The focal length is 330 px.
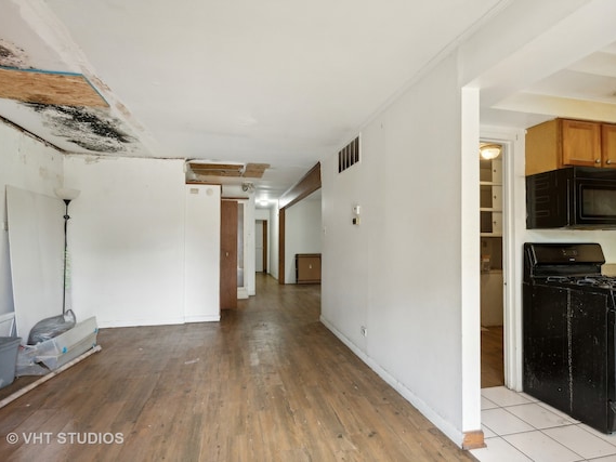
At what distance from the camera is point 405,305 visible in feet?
8.63

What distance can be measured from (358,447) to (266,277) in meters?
9.09

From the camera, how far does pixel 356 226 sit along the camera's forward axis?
3696 millimetres

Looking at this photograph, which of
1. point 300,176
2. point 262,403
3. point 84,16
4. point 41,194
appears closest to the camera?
point 84,16

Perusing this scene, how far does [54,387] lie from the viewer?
2.90 m

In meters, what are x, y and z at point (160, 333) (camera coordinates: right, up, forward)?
(-1.99, -1.39, 4.54)

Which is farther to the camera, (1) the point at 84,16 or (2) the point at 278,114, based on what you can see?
(2) the point at 278,114

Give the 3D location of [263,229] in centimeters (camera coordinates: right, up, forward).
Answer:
(-160, 4, 1205)

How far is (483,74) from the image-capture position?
1812mm

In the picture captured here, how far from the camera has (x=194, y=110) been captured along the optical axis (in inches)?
124

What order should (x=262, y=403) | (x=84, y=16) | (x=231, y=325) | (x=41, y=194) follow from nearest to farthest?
1. (x=84, y=16)
2. (x=262, y=403)
3. (x=41, y=194)
4. (x=231, y=325)

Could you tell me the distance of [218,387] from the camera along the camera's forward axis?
2862 millimetres

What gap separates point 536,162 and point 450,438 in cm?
219

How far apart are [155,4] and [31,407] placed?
2.94 metres

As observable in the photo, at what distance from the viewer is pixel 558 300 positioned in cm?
244

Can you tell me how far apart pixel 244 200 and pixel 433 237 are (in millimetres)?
5523

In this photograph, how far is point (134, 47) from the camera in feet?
6.90

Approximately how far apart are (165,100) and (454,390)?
3.14 m

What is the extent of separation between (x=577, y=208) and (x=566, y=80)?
35.6 inches

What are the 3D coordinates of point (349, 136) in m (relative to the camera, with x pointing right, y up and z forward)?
(0.48, 1.10, 3.88)

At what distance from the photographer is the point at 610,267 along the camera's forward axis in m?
2.92

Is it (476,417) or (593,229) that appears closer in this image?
(476,417)
